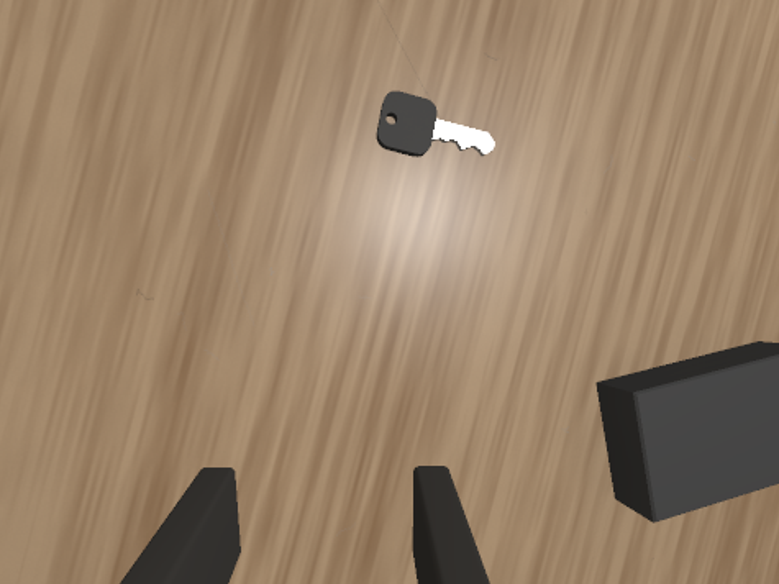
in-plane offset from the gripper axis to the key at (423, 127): Right by 3.0 cm / up by 10.1 cm.
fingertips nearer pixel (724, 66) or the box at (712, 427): The box at (712, 427).
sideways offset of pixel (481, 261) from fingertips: Right by 5.3 cm.
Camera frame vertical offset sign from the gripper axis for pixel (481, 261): Up.
